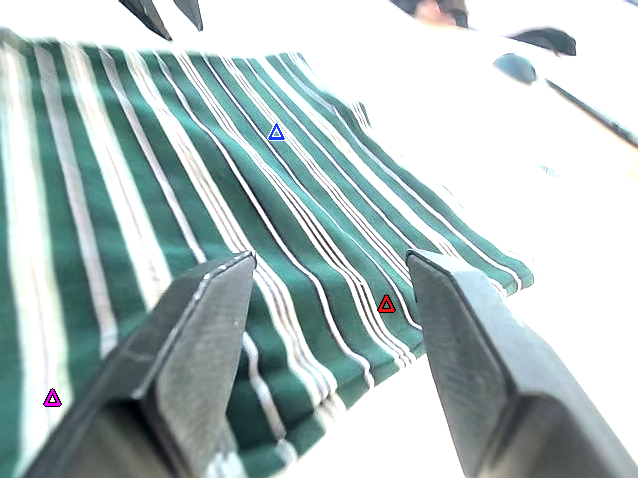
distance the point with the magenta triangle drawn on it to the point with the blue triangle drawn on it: 206 mm
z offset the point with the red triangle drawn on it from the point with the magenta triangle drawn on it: 48 mm
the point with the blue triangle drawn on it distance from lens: 238 mm
